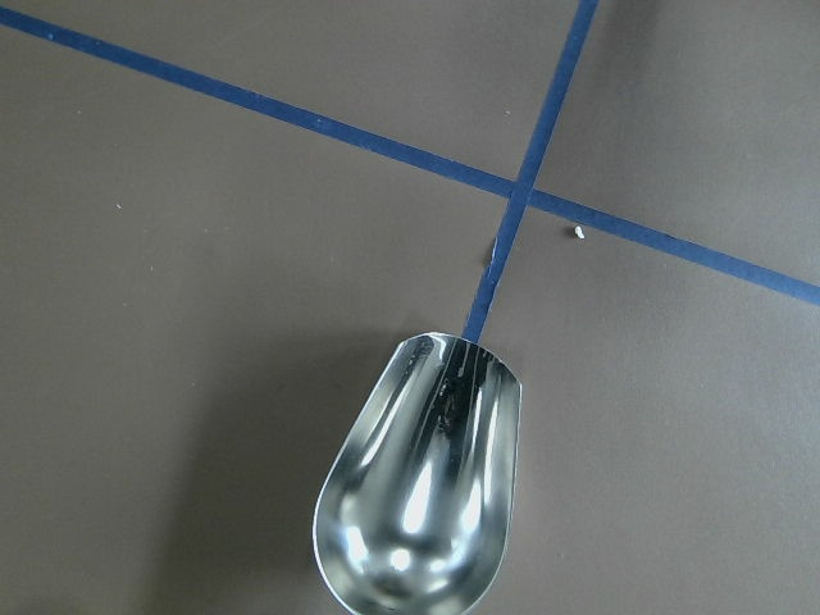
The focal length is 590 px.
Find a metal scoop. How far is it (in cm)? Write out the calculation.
Location: (414, 506)
Edges: (332, 466), (513, 486)
Apparent size = sqrt((513 - 332)^2 + (486 - 466)^2) = 182 px
True size: about 9.7 cm
Depth = focal length * true size / apparent size = 590 * 9.7 / 182 = 31.4 cm
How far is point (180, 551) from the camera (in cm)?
33.7
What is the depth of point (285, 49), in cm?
34.3
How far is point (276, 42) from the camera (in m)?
0.343
